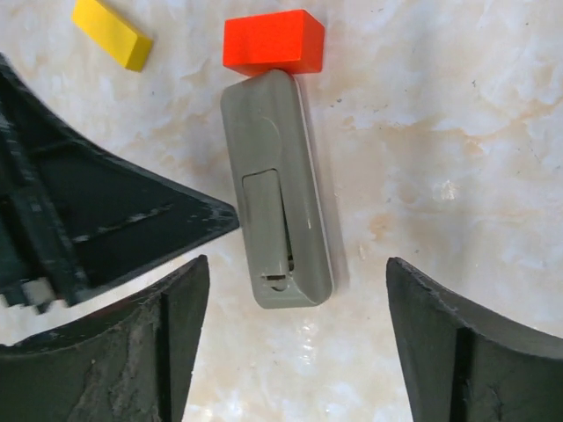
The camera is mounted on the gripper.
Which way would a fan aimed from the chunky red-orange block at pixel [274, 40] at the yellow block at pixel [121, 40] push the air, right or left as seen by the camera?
left
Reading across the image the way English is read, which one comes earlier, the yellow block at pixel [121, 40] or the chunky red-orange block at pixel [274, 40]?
the yellow block
